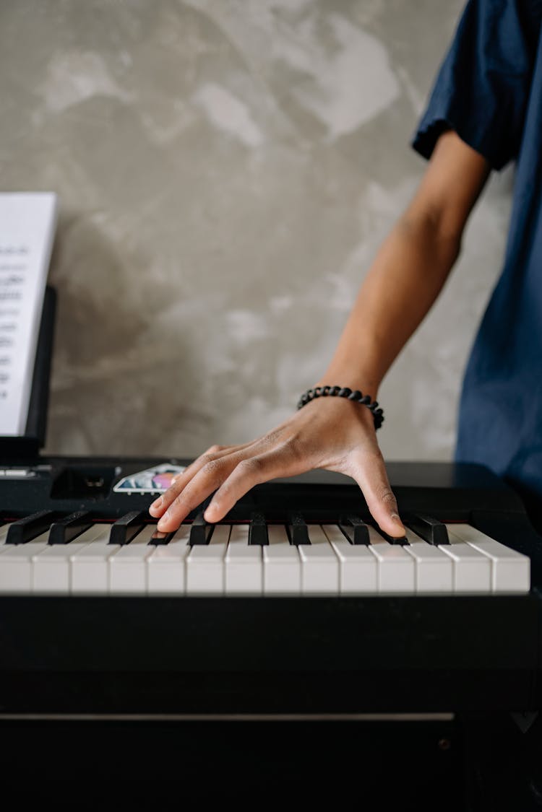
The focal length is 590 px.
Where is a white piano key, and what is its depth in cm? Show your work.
Position in the image: (500, 559)
Endpoints: (452, 525), (529, 588)
Span in the image = sqrt((529 - 452)^2 + (588 - 525)^2) = 99 px
Actual span ≈ 5.3 cm
Depth = focal length * actual span / span in the image = 590 * 5.3 / 99 = 31.6 cm
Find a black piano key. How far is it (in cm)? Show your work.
Position in the image: (29, 527)
Endpoints: (6, 540), (56, 514)
Span in the image = sqrt((56 - 6)^2 + (540 - 514)^2) = 56 px
Actual span ≈ 3.5 cm
Depth = focal length * actual span / span in the image = 590 * 3.5 / 56 = 36.9 cm
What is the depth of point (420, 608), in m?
0.30
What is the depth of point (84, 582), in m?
0.31
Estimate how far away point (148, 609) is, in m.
0.30
